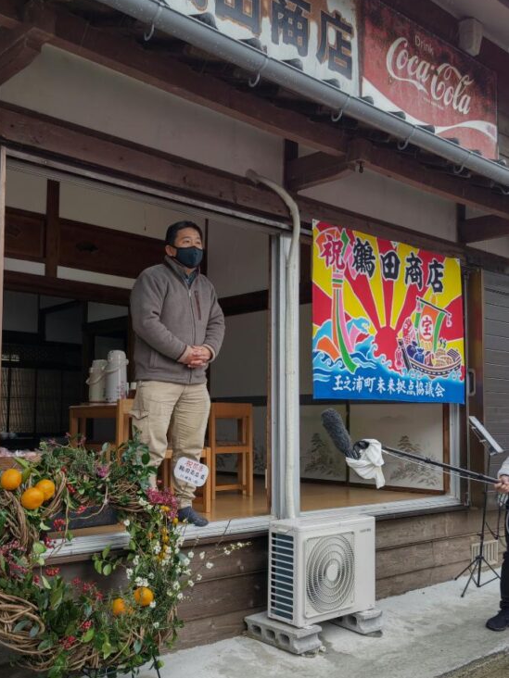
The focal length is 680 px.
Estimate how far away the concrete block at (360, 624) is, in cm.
475.4
